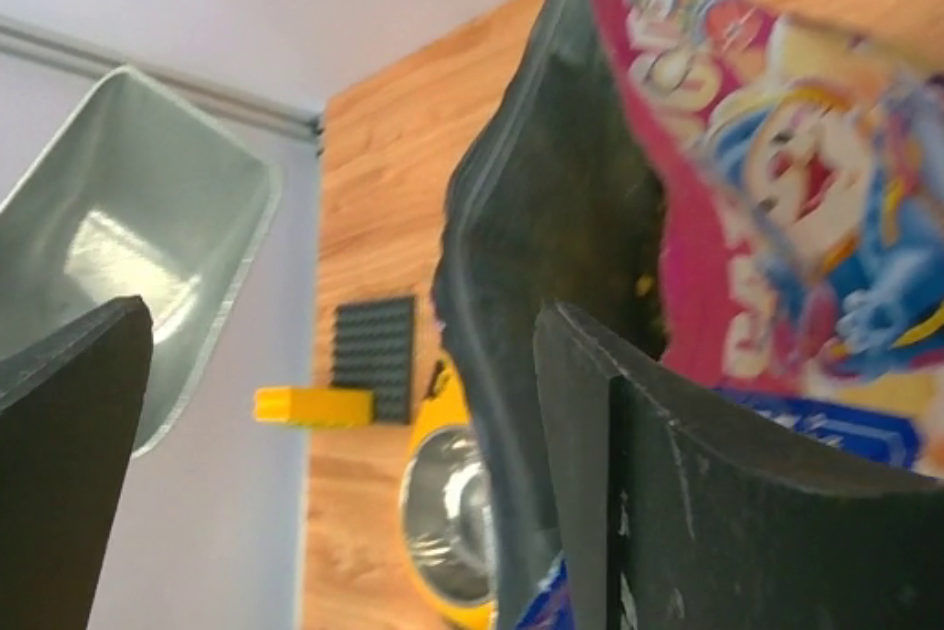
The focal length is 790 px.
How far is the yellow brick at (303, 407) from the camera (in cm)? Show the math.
Real size ≈ 12.2 cm
Opposite edges: (254, 407), (373, 407)
Size in pixels = 373 - 254 = 119 px
Distance = focal length × real size / size in pixels = 790 × 12.2 / 119 = 81.0 cm
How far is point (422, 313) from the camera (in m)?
0.780
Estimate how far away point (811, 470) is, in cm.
6.5
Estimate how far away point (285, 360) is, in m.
0.989
